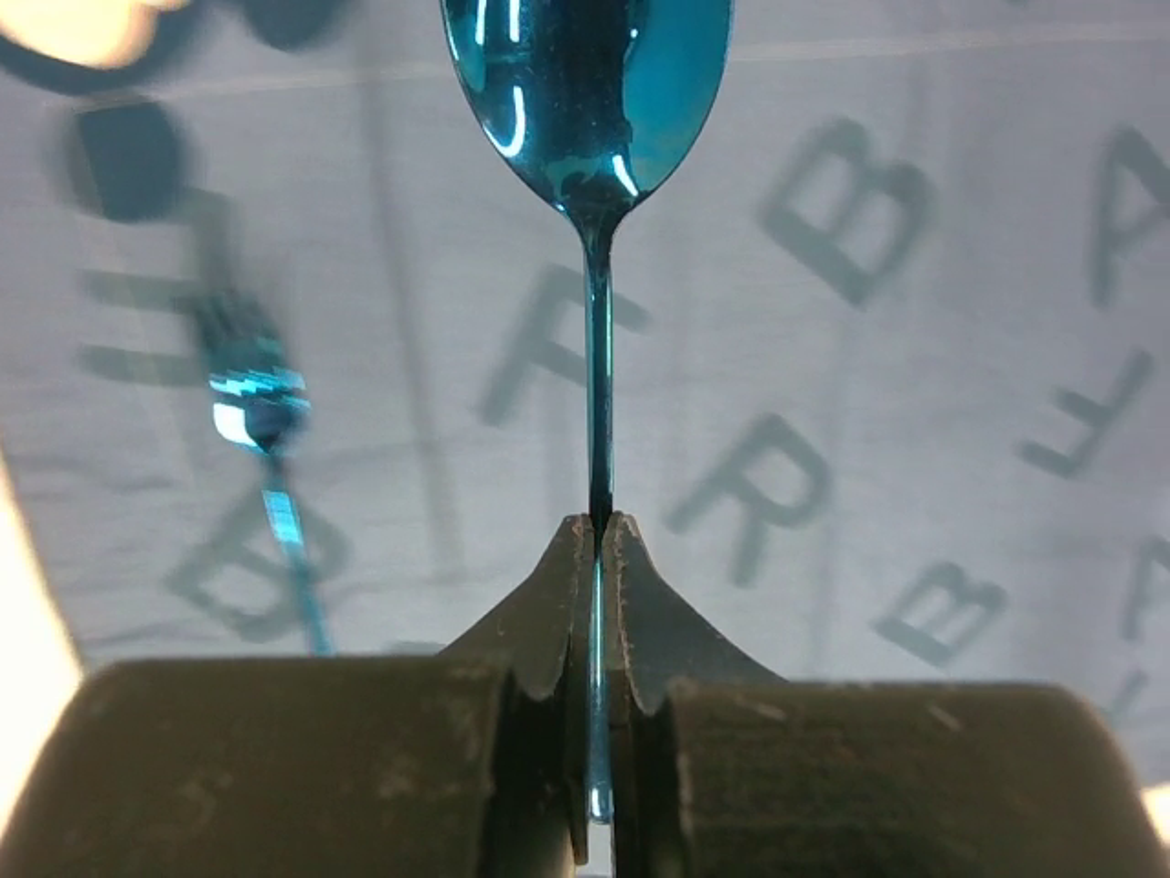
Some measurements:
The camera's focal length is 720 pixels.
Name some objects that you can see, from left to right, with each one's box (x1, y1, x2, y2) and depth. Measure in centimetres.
dark round object: [0, 0, 208, 95]; 18.1 cm
gray cloth with letters: [0, 0, 1170, 783]; 25.2 cm
dark round object: [66, 99, 188, 223]; 19.0 cm

